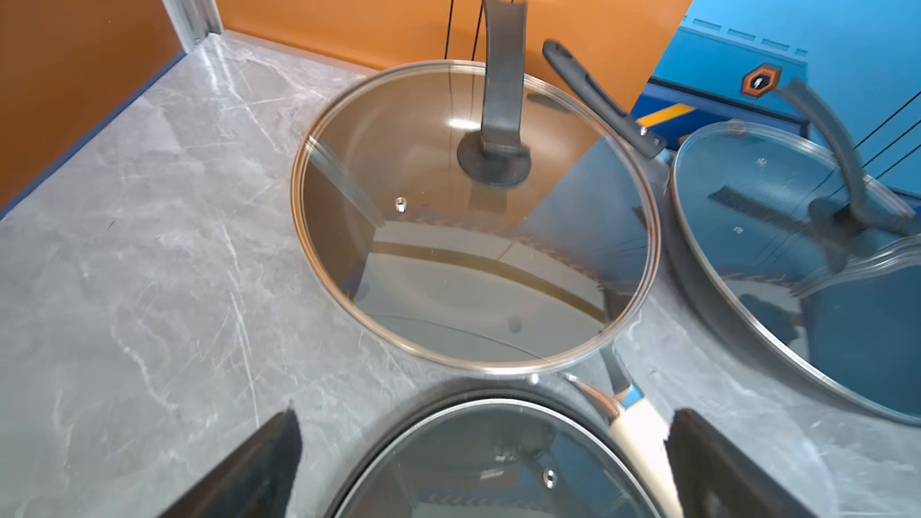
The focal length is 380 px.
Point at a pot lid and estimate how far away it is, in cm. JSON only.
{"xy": [513, 184], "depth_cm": 30.0}
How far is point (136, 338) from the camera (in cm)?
28.9
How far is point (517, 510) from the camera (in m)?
0.270
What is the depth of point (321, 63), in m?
0.515
